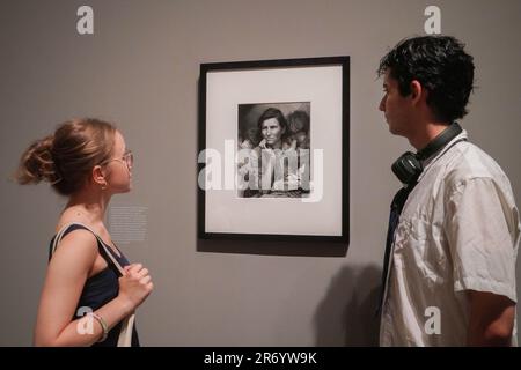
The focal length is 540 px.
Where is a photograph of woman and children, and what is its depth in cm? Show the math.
Pixel: (273, 150)
Endpoints: (271, 197), (276, 103)
Apparent size = sqrt((276 - 271)**2 + (197 - 103)**2) = 94 px
Physical size ~ 30.8 cm
Distance from the camera = focal length * physical size / apparent size = 540 * 30.8 / 94 = 176.9 cm
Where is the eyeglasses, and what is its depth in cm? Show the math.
Pixel: (124, 160)
Endpoints: (98, 164), (133, 158)
Apparent size = sqrt((133 - 98)**2 + (164 - 158)**2) = 36 px
Physical size ~ 9.6 cm
Distance from the camera = focal length * physical size / apparent size = 540 * 9.6 / 36 = 144.0 cm
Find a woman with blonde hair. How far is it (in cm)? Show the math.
Pixel: (83, 238)
Endpoints: (76, 120), (93, 345)
Apparent size = sqrt((93 - 76)**2 + (345 - 120)**2) = 226 px
Physical size ~ 56.9 cm
Distance from the camera = focal length * physical size / apparent size = 540 * 56.9 / 226 = 136.0 cm
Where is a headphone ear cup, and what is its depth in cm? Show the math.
Pixel: (408, 168)
Endpoints: (404, 183), (410, 152)
Apparent size = sqrt((410 - 404)**2 + (183 - 152)**2) = 32 px
Physical size ~ 8.8 cm
Distance from the camera = focal length * physical size / apparent size = 540 * 8.8 / 32 = 148.5 cm
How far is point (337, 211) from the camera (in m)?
1.729
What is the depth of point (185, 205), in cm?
182.1
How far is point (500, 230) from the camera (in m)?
1.270
